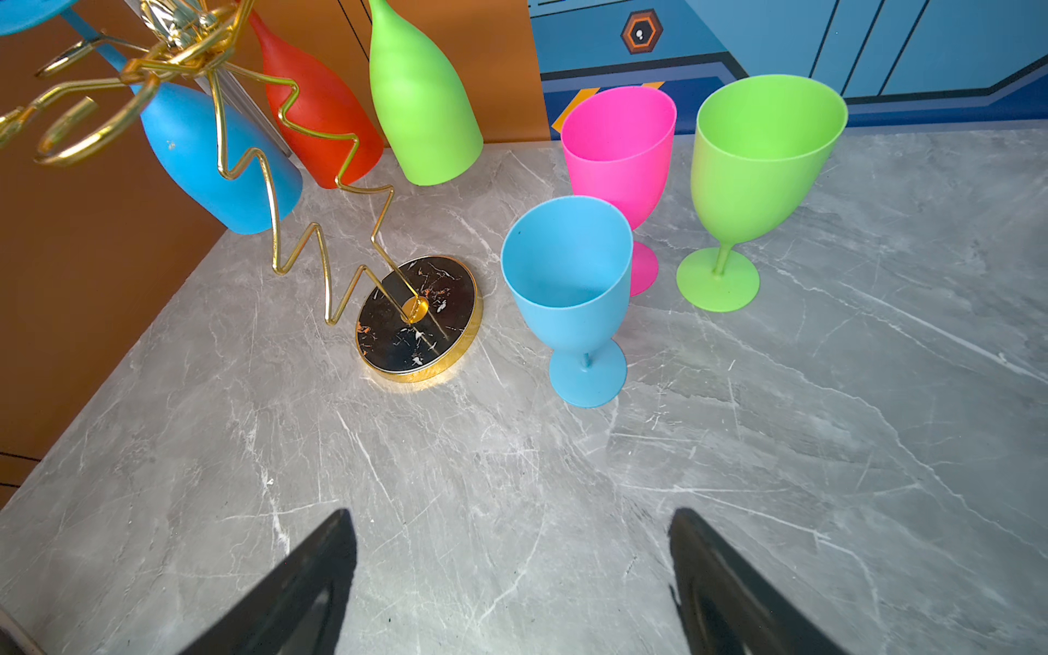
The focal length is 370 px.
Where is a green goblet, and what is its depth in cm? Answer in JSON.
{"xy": [769, 126], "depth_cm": 27.4}
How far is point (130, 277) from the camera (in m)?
0.601
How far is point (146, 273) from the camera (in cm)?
62.0
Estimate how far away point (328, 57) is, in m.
0.598
